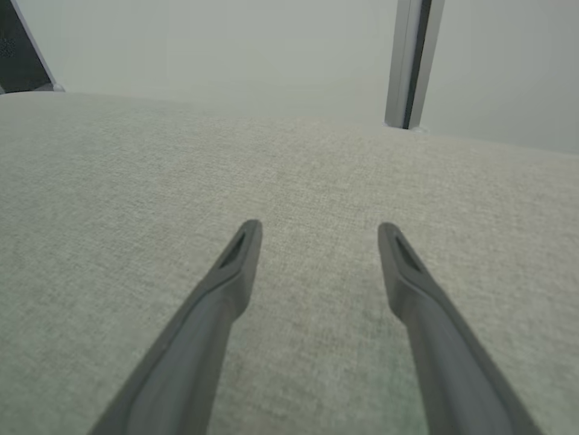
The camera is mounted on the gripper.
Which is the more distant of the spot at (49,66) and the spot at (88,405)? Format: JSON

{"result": "spot at (49,66)"}

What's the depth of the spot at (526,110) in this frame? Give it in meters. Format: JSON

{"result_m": 0.405}

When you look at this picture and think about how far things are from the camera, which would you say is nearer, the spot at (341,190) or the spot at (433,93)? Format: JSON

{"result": "spot at (341,190)"}

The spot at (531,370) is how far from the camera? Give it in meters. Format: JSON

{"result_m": 0.084}

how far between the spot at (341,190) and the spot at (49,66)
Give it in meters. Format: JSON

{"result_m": 1.087}

